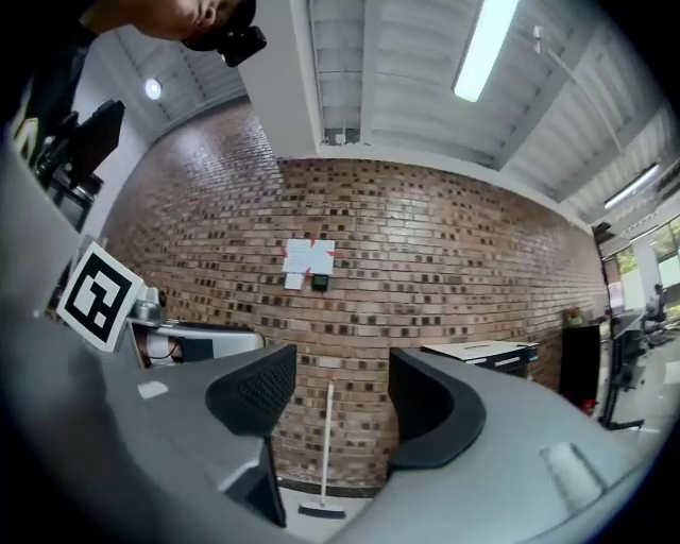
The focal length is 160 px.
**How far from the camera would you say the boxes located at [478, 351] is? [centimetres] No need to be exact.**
~52 centimetres.

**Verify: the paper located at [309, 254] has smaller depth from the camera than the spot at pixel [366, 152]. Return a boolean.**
True

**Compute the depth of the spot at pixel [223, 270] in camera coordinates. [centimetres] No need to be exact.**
~95 centimetres.

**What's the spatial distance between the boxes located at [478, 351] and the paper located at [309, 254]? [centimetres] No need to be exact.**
~98 centimetres.

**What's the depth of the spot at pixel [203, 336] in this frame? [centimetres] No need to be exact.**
~10 centimetres.

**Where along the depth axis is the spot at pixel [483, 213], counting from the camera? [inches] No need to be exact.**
~39 inches.

